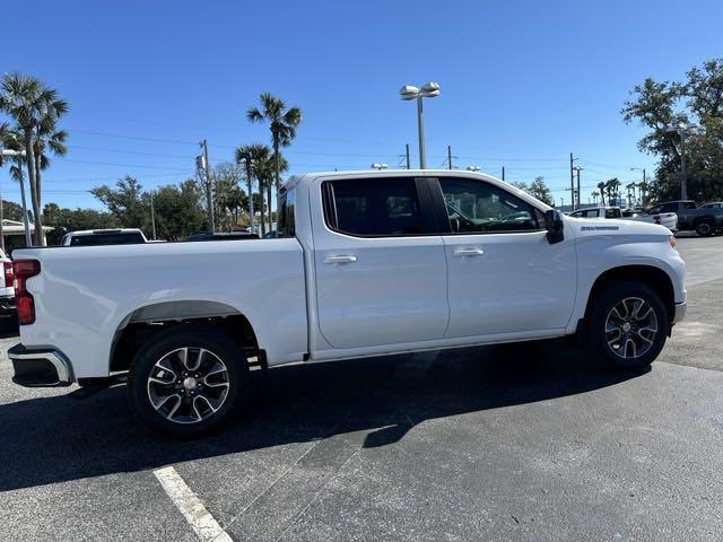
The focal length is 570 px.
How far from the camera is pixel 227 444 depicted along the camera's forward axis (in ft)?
13.6

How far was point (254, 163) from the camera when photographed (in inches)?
1960

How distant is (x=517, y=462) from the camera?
3.66 metres

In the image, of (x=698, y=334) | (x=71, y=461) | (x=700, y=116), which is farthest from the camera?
(x=700, y=116)

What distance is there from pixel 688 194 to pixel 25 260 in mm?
56208

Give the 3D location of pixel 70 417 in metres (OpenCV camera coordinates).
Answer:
(-2.50, 1.26, 4.89)

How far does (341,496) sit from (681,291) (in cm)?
401

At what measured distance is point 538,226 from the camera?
5.04 metres

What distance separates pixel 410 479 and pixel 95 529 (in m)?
1.78

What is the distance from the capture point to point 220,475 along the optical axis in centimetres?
364

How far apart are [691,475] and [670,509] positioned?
1.62 feet

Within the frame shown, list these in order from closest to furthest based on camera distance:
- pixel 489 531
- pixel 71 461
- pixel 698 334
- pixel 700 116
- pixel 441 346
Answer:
pixel 489 531 → pixel 71 461 → pixel 441 346 → pixel 698 334 → pixel 700 116

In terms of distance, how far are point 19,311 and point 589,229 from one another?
182 inches

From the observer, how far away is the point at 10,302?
8.65 m

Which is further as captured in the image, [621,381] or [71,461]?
[621,381]

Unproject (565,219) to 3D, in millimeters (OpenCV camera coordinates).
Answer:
(1837, -463, 5125)

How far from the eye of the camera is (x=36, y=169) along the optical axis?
33625mm

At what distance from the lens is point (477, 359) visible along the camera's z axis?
6.32 meters

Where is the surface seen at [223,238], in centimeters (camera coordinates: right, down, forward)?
(-118, -27, 486)

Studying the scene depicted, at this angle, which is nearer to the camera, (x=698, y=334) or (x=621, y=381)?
(x=621, y=381)

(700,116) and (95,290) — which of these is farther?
(700,116)

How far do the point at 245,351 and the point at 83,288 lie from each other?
1.30 meters

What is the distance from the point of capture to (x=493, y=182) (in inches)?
197
